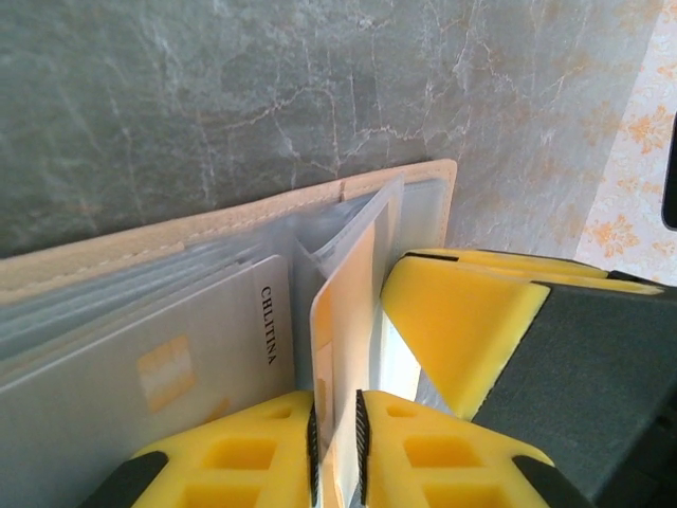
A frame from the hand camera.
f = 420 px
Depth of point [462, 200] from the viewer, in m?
0.167 m.
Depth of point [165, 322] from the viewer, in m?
0.067 m.
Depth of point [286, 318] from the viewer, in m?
0.093 m.
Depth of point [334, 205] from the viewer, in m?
0.100 m.
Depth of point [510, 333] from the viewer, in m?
0.088 m.
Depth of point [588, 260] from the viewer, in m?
0.564 m.
